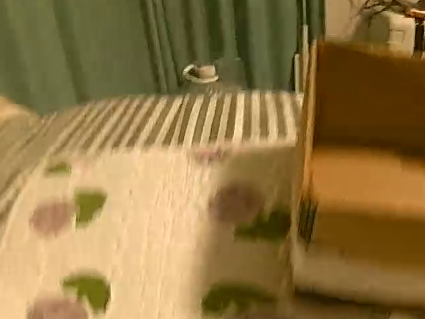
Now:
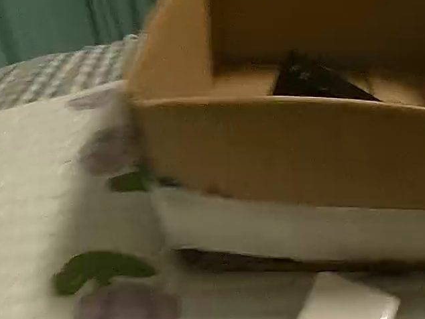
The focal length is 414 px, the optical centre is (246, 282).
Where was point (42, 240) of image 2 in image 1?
[187, 270]
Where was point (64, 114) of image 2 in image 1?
[187, 164]
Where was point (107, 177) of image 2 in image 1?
[233, 224]
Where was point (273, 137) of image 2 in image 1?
[388, 232]
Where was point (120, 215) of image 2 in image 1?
[248, 258]
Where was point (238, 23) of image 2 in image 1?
[333, 110]
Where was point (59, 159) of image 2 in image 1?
[191, 205]
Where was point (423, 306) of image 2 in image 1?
out of view
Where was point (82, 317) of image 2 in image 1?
out of view
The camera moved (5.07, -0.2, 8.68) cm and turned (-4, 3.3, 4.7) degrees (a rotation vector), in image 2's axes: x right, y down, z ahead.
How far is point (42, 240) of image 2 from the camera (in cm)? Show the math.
Match in image 1: (187, 270)
Lens distortion: too large to triangulate
Depth ≈ 20.6 cm
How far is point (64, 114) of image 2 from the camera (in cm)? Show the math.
Match in image 1: (187, 164)
Lens distortion: too large to triangulate
Depth ≈ 26.9 cm
